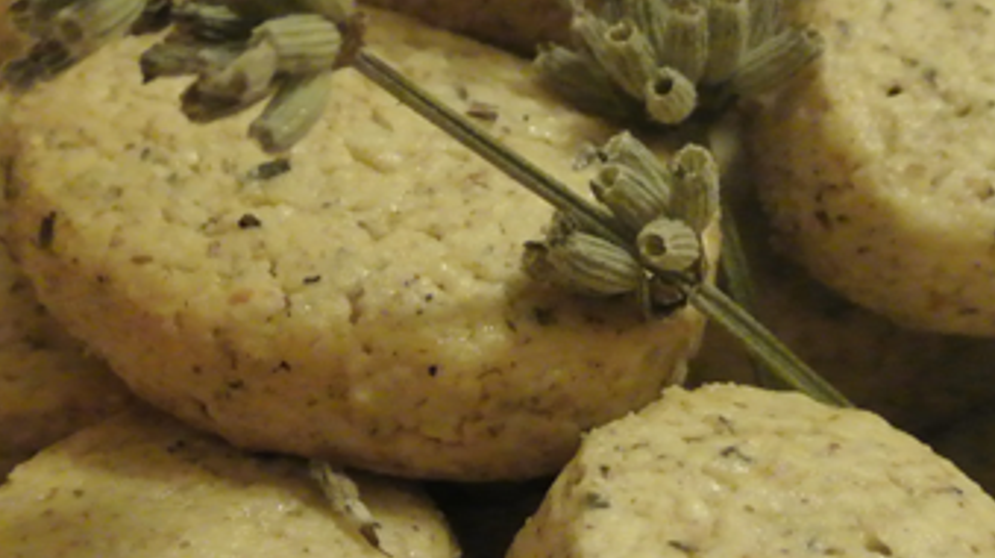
The segment joining the round biscuit at pixel (336,265) and pixel (867,177) has a length of 35 millimetres.
The round biscuit at pixel (336,265) has a depth from the camera of 192 millimetres.
Pixel (867,177) is at a depth of 198 millimetres.
Seen from the camera, pixel (926,127) lies at a depth of 200 millimetres.
The distance between the lens and pixel (250,280) is 192 millimetres.
The straight-line distance between pixel (250,280) and pixel (926,127) is 45 millimetres.
Pixel (535,353) is at a depth of 191 millimetres.
